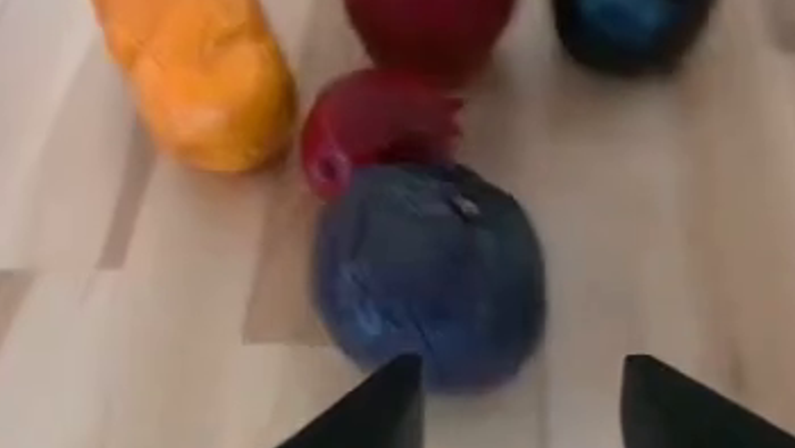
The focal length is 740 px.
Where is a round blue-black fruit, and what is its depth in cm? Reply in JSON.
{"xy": [425, 246], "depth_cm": 17.0}
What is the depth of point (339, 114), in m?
0.207
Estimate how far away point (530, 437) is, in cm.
19.7
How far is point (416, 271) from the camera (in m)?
0.169
